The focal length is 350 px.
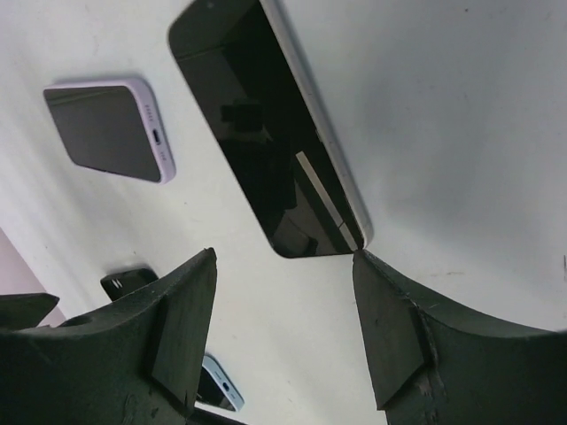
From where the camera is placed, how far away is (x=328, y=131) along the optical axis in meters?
0.161

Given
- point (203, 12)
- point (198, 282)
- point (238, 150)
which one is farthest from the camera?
point (238, 150)

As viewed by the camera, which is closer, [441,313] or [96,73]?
[441,313]

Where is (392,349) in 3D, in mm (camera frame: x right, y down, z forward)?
(28, 36, 92)

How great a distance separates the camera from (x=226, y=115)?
0.617 feet

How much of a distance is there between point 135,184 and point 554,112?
29.1cm

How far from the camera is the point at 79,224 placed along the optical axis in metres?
0.440

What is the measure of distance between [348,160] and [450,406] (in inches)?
4.57

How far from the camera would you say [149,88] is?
228 millimetres

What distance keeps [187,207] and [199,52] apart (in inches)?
4.88

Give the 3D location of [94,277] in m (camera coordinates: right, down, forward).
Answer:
(-0.286, 0.093, 0.508)

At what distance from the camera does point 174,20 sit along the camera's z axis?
0.177 metres

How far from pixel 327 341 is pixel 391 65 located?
18.3cm

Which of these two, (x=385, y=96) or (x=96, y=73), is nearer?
(x=385, y=96)

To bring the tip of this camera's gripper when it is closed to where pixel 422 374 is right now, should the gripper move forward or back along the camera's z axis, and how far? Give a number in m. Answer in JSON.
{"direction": "back", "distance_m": 0.077}

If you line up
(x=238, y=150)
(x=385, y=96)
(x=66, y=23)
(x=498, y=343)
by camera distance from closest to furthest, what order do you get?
(x=498, y=343), (x=385, y=96), (x=238, y=150), (x=66, y=23)

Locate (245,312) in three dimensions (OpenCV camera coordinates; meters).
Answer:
(-0.035, 0.082, 0.291)

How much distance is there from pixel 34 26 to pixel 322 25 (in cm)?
27.2

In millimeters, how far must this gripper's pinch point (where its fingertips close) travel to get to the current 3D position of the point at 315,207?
41

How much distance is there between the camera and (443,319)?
0.073 metres

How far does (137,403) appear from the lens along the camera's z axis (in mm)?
73

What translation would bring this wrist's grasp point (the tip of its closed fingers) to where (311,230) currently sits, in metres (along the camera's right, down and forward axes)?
(0.014, -0.008, 0.042)

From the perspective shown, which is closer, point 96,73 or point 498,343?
point 498,343

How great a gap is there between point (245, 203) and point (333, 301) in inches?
3.30

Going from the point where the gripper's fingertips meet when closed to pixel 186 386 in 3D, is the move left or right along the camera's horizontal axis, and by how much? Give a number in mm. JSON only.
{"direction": "left", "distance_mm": 29}

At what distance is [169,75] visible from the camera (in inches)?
8.30

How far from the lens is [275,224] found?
20.6cm
